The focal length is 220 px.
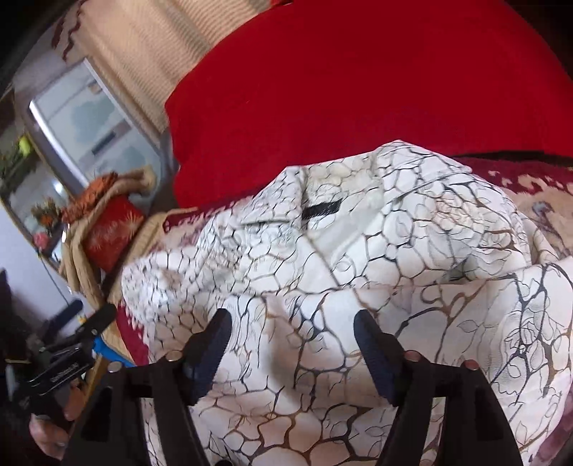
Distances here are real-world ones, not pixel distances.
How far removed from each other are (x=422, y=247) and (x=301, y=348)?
11.9 centimetres

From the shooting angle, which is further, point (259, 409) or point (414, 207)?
point (414, 207)

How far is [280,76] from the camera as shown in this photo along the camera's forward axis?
403 millimetres

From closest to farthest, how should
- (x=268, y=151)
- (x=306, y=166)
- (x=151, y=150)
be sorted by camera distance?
(x=306, y=166)
(x=268, y=151)
(x=151, y=150)

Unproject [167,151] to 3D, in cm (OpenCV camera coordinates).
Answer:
(-66.3, -55.2, 97.7)

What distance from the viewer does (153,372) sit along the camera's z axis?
0.060m

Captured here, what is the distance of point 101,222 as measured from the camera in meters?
0.655

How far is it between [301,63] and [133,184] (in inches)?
34.85

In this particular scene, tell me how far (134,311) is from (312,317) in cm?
54.8

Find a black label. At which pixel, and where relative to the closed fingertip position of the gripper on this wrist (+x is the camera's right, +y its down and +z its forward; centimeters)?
[321,212], offset (4.4, -9.3, 17.4)

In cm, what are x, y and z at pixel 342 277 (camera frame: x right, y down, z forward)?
(4.8, 2.2, 19.2)

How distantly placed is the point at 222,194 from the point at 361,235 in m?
0.514

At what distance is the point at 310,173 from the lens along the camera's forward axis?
0.370 metres

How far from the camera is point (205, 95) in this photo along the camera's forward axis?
565 millimetres

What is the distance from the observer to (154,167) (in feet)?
3.591

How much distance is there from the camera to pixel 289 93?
1.341 ft

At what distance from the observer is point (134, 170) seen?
0.867 m

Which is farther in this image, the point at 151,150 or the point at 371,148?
the point at 151,150
